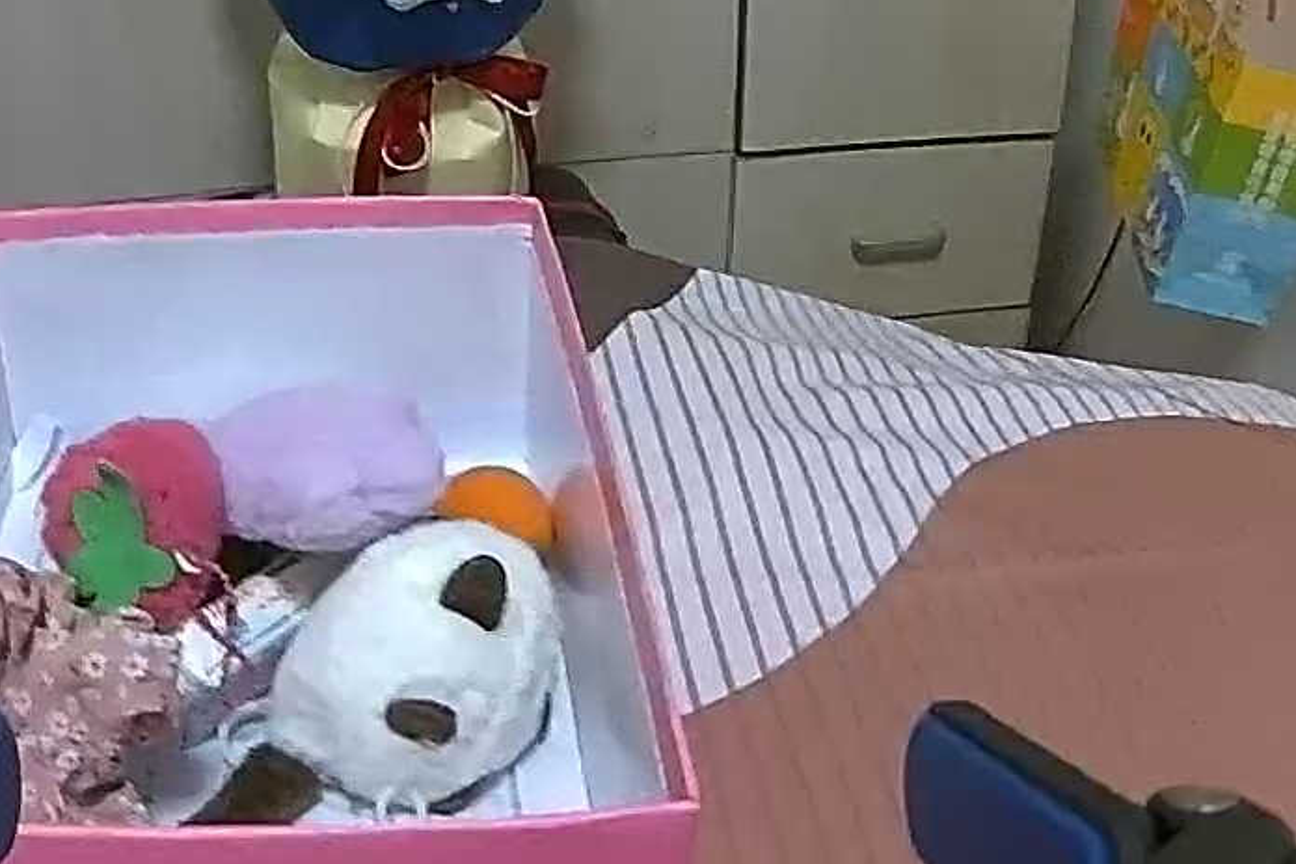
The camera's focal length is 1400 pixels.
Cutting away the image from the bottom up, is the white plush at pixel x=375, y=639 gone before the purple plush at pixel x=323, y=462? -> yes
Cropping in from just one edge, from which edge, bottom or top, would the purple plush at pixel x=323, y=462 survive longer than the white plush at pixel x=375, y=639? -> bottom
